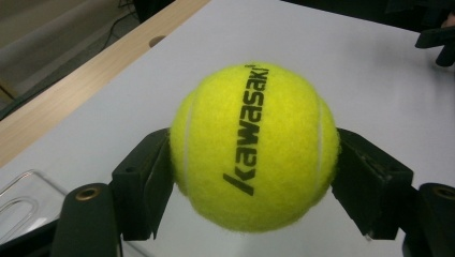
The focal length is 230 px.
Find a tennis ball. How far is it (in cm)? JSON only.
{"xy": [253, 136], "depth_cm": 5.8}
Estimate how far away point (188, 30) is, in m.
0.463
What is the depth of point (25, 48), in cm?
121.6
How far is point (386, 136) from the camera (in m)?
0.320
